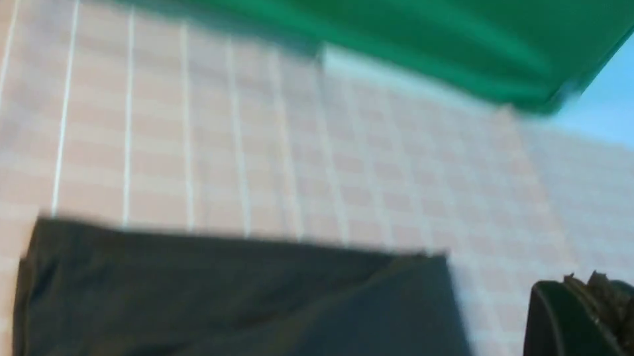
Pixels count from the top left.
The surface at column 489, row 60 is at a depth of 0.772 meters.
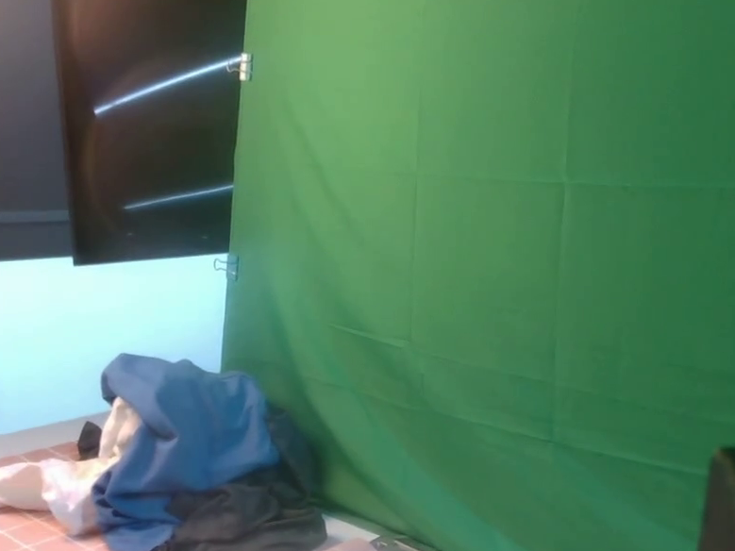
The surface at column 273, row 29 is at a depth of 1.070 meters.
